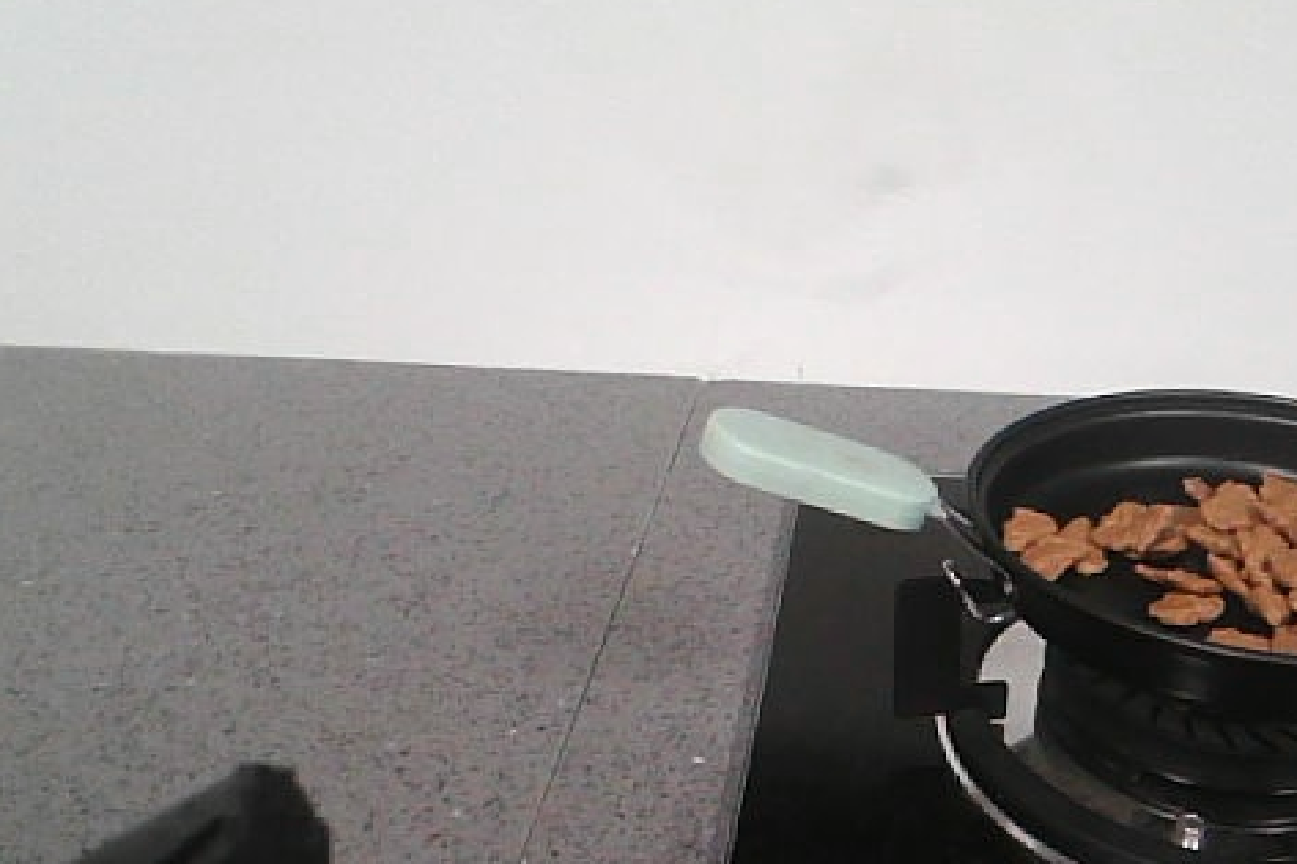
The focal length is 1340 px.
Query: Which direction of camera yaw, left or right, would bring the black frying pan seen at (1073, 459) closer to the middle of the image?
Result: Right
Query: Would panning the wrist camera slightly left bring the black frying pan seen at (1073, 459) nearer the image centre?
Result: No
